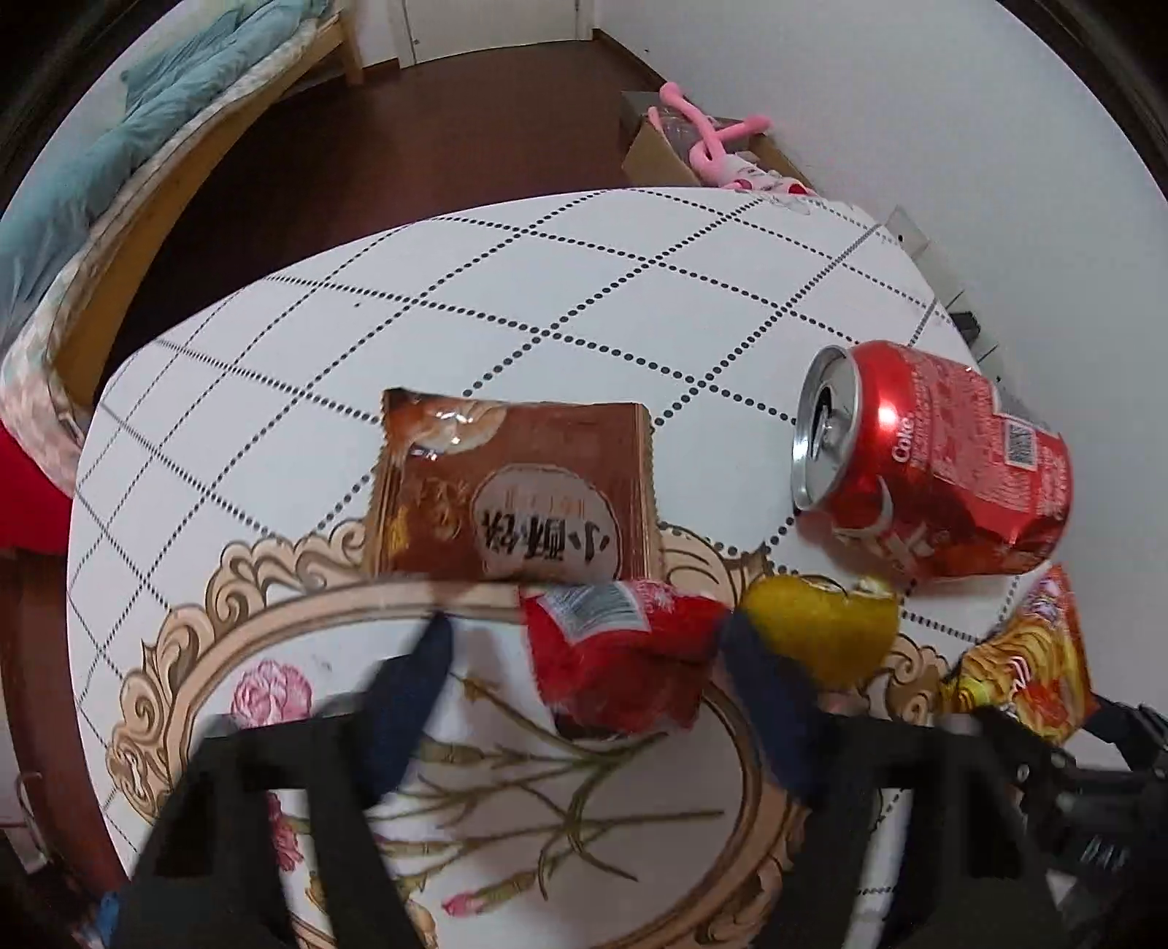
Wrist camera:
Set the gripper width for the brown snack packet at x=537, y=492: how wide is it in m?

Around 0.052 m across.

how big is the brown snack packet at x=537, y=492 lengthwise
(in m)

Around 0.085 m, longest side.

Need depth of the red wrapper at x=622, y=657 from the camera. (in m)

The camera is 0.103 m from the red wrapper at x=622, y=657.

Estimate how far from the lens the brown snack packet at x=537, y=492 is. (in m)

It's about 0.124 m away.

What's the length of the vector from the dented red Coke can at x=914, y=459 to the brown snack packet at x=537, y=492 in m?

Just about 0.105 m.

